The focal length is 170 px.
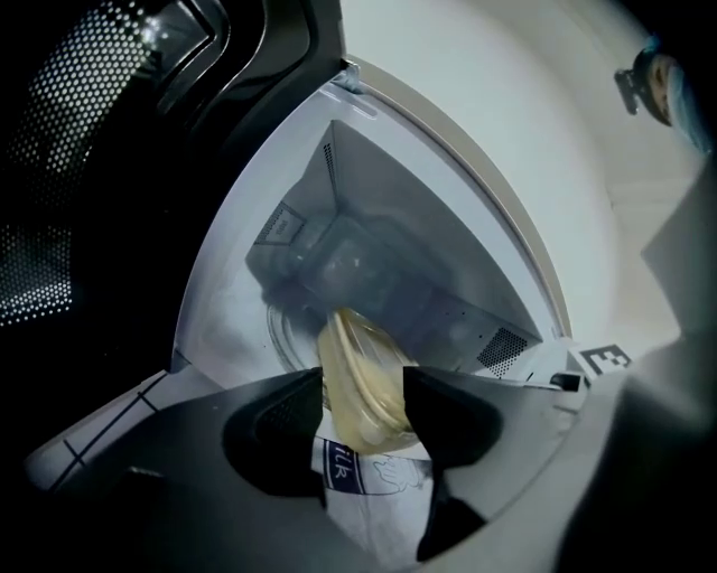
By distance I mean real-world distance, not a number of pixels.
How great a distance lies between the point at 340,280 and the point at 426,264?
180 mm

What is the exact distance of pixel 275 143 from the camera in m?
0.07

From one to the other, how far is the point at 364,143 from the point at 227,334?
16.7cm

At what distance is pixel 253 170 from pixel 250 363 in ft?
0.43

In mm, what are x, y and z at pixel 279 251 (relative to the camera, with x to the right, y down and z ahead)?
(-125, -54, 244)

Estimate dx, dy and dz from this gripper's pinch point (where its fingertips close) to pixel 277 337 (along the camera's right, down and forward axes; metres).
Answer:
(-0.092, -0.001, 0.047)

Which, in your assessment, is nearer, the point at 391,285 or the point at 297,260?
the point at 297,260

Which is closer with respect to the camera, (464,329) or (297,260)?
(464,329)

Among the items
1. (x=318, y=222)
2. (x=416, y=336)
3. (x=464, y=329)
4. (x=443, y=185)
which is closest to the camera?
(x=443, y=185)

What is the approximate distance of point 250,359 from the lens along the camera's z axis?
0.375 feet

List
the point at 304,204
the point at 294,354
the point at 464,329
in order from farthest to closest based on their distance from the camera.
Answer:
the point at 464,329
the point at 304,204
the point at 294,354

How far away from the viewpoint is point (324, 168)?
0.12 meters

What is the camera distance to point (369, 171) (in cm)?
11.2

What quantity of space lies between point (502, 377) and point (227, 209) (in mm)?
290

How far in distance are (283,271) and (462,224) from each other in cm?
26.9

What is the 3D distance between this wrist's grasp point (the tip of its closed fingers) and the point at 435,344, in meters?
0.22

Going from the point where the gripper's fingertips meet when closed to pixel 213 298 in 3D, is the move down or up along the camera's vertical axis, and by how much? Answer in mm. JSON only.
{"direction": "up", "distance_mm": 45}

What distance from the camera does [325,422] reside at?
0.416 feet

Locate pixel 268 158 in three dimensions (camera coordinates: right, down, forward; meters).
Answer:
(-0.048, -0.067, 0.069)

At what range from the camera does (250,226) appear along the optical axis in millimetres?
88

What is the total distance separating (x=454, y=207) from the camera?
8.9cm

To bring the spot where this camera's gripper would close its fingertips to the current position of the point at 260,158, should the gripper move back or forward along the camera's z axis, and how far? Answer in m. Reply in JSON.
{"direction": "back", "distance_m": 0.043}

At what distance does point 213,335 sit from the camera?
10.1 cm

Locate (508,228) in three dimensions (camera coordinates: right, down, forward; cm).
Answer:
(10.5, -4.1, 9.4)

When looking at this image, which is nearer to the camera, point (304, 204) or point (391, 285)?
point (304, 204)

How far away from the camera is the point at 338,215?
0.32 m

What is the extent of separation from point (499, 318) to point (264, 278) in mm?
324
